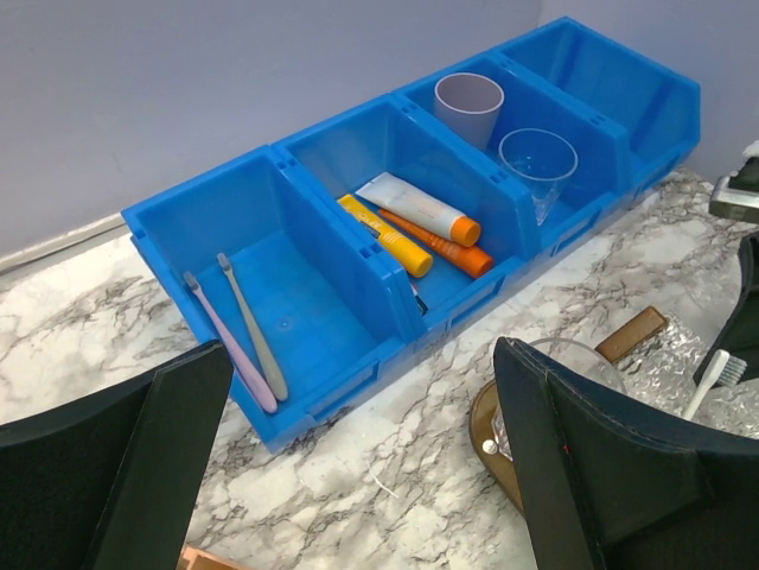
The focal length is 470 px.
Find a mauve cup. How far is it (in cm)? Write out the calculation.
Location: (467, 97)
Edge pixels: (435, 95), (497, 118)
Span in pixels = √((497 − 435)² + (118 − 95)²) = 66 px
Actual span ≈ 7.7 cm
Depth = focal length × actual span ÷ span in pixels = 470 × 7.7 ÷ 66 = 54.8 cm
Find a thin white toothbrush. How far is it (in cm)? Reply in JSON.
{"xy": [275, 379], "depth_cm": 42.8}
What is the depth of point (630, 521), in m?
0.071
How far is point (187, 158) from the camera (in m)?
0.569
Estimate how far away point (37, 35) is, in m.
0.406
